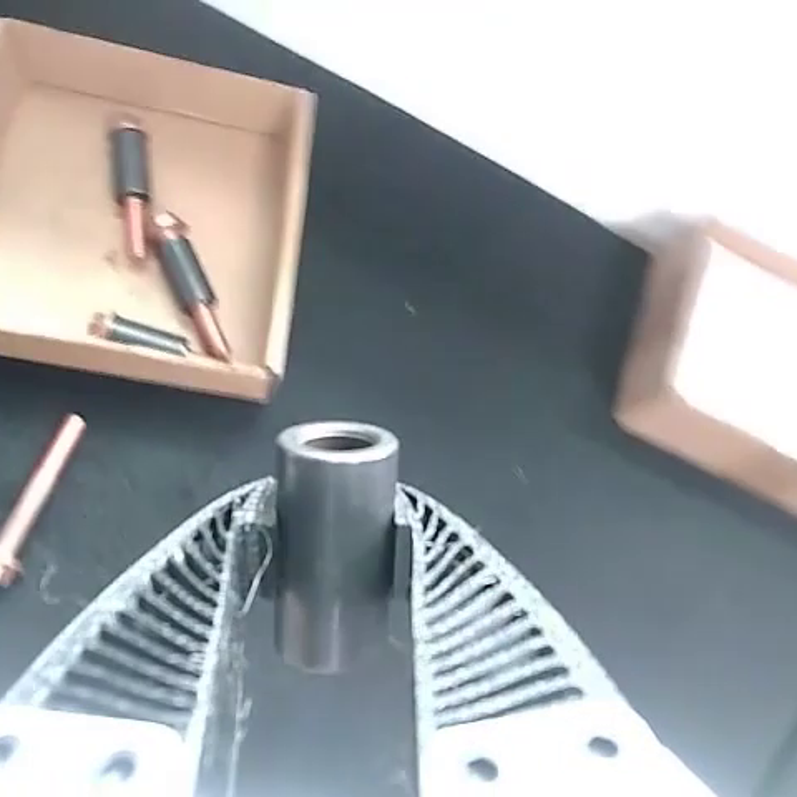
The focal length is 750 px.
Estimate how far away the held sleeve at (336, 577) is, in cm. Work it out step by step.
Real span: about 4.4 cm
Endpoints: (335, 675), (338, 422)
Apparent span = sqrt((338 - 335)^2 + (675 - 422)^2) = 253 px
Distance from the camera = focal length * real span / apparent span = 750 * 4.4 / 253 = 13.0 cm
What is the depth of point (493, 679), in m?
0.089
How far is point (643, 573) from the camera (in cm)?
38.6
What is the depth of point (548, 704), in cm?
8.4
